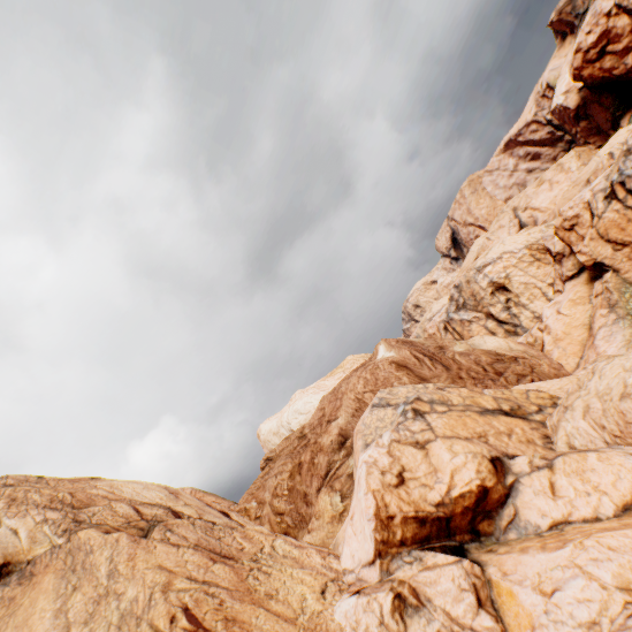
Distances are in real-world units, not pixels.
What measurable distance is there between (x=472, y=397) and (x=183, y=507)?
563 inches

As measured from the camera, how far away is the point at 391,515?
440 inches

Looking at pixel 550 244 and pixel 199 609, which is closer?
pixel 199 609

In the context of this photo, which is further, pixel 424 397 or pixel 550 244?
pixel 550 244

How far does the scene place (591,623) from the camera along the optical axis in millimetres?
7145

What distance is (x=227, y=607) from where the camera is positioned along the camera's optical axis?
958 cm

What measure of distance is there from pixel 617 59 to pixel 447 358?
60.6 meters

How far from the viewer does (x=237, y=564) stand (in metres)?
11.8

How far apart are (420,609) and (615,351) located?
23.4 metres

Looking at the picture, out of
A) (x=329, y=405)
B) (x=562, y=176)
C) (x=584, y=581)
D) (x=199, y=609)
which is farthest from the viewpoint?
(x=562, y=176)

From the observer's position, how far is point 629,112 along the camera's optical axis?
58.1 meters

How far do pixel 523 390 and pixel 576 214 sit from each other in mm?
21027

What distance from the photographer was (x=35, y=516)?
1292cm

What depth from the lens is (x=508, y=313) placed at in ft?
145

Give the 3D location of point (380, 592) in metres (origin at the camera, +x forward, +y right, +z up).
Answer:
(10.04, 1.76, -7.61)

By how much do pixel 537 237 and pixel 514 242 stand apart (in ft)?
8.19

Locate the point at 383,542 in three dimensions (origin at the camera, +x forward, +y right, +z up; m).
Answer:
(11.16, 2.06, -6.93)

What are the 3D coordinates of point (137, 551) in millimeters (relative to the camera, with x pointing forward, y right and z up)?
(10862, -5406, -7152)

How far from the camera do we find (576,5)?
2633 inches

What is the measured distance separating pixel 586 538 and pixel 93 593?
41.3ft

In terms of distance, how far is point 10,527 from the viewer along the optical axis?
12.4 m

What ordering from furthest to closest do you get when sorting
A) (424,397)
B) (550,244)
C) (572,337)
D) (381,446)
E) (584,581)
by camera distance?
(550,244) > (572,337) > (424,397) > (381,446) > (584,581)

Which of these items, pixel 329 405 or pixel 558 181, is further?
pixel 558 181
